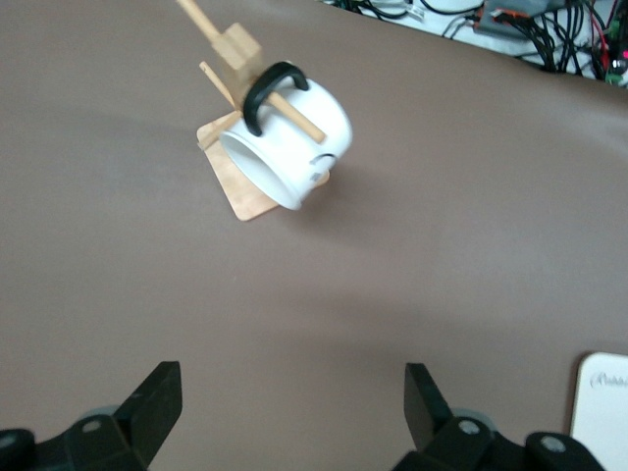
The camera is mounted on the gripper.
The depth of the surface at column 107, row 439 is four inches.
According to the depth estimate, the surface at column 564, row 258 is twenty-five inches from the camera.
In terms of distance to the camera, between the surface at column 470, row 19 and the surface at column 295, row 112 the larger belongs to the surface at column 470, row 19.
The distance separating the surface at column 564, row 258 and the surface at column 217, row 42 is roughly twenty-five inches.
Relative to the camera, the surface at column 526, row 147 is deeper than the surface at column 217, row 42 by fourteen inches.
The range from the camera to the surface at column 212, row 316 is twenty-three inches.
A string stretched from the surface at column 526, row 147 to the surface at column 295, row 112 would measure twenty inches.
